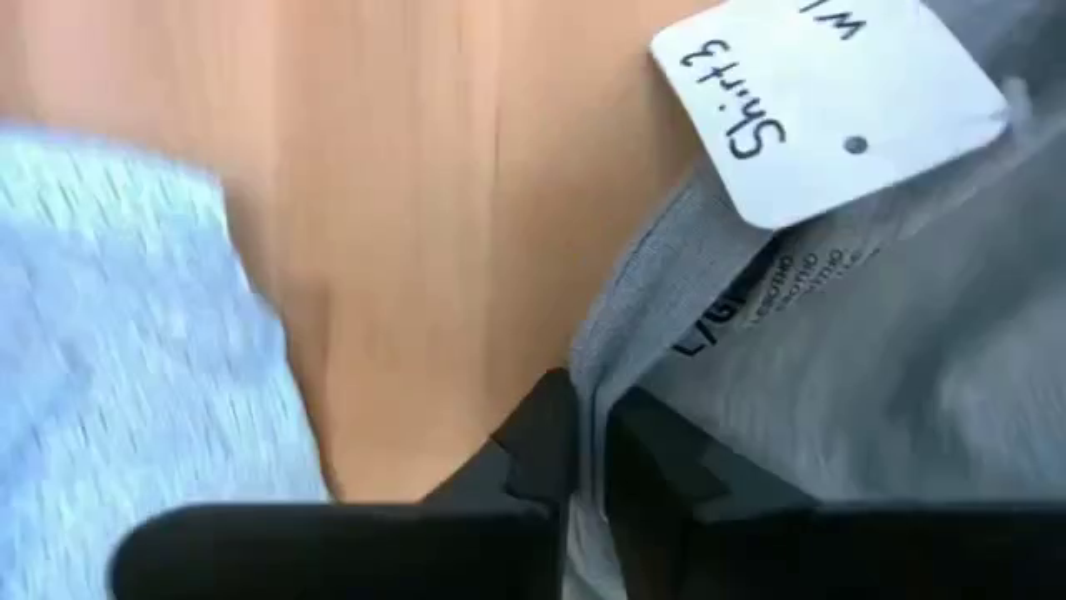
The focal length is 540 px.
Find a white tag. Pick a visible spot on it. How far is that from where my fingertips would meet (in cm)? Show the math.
Where the fingertips would meet: pixel (587, 399), depth ≈ 11.0 cm
White tag: pixel (826, 100), depth ≈ 8.6 cm
Forward = object depth − fingertip depth = 8.6 − 11.0 = -2.4 cm
Right of the fingertips ≈ 3.6 cm
Down from the fingertips ≈ -5.2 cm
Distance = √(forward² + right² + down²) = √((-2.4)² + 3.6² + (-5.2)²) = 6.8 cm
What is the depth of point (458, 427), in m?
0.111
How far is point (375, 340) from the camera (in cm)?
10.9
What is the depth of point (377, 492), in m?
0.113
